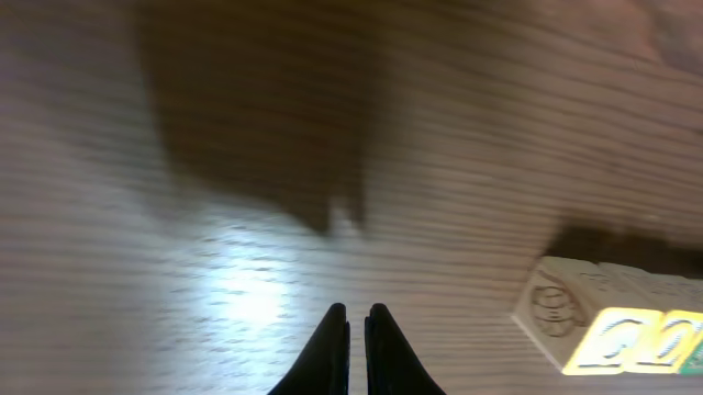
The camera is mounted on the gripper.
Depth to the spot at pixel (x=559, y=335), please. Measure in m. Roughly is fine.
0.12m
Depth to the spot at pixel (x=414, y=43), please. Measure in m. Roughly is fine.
0.09m
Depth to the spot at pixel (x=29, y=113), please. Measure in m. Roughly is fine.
0.08m
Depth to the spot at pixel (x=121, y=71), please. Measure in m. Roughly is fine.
0.08m
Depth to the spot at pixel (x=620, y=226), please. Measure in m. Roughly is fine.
0.14m
